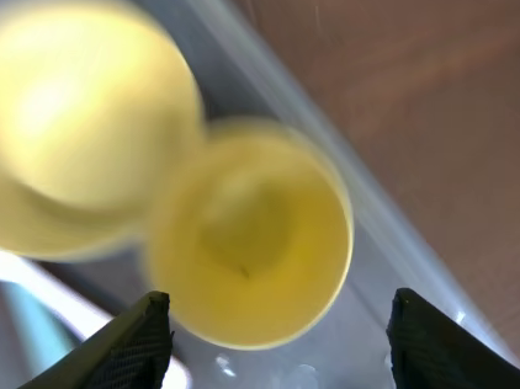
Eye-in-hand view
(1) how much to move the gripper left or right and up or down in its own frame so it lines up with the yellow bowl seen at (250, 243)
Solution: To center the yellow bowl seen at (250, 243) on the tool axis, the gripper moves 11 mm left and 63 mm down.
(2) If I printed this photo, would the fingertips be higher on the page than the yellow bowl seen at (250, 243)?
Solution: No.
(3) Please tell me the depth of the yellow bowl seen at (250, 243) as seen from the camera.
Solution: Its depth is about 224 mm.
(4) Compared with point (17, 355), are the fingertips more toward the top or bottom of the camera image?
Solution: The fingertips are closer to the top edge than point (17, 355).
